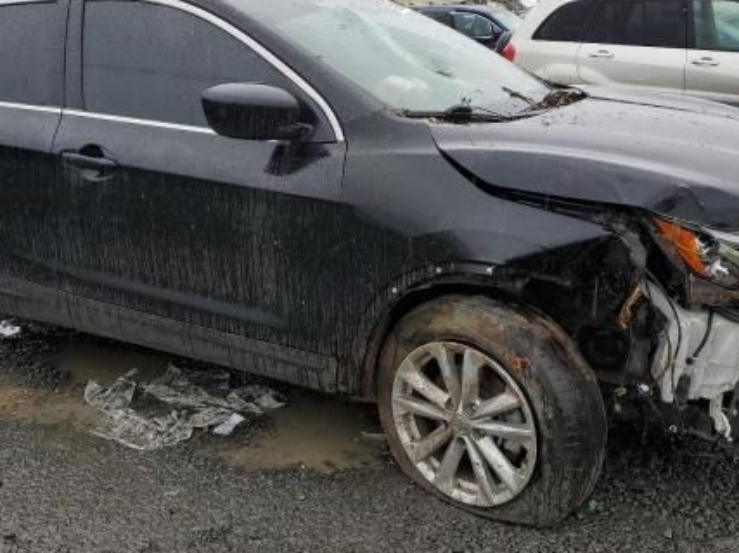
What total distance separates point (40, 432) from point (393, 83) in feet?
6.49

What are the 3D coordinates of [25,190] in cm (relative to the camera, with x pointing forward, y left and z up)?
(367, 140, 35)

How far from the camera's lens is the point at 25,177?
144 inches

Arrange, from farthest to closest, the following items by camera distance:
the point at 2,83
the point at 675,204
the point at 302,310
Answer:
1. the point at 2,83
2. the point at 302,310
3. the point at 675,204

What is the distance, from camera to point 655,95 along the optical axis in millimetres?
3982

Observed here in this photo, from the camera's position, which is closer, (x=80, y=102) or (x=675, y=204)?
(x=675, y=204)

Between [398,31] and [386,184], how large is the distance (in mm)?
1094

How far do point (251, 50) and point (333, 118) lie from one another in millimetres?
430

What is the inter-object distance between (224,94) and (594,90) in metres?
1.82

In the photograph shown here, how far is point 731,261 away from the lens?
265 cm

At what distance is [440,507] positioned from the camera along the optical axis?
3.09 metres

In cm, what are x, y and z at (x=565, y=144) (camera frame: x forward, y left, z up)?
(289, -61, 42)

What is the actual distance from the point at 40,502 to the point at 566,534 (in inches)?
69.8

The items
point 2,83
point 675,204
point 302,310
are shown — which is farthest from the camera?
point 2,83

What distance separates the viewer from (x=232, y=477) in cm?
332

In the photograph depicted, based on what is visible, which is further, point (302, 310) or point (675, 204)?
point (302, 310)

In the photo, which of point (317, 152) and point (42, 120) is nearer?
point (317, 152)

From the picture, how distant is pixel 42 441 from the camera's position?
3613 millimetres

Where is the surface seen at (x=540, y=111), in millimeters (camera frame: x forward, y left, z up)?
(3441, -643, 622)

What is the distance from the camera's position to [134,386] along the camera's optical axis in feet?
13.2

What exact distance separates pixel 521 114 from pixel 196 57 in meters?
1.22

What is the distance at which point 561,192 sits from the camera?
8.95 ft

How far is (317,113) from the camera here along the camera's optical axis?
3.08 metres
